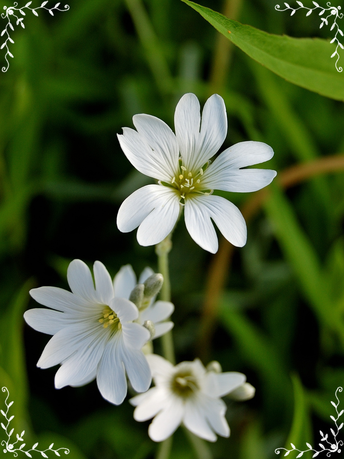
[INFO] the flower center at (188, 182) camera depth: 84 mm
[INFO] the white flower petal at (193, 133) depth from viewpoint: 79 mm
[INFO] the white flower petal at (193, 133) to the green stem at (165, 293) straight line: 21 mm
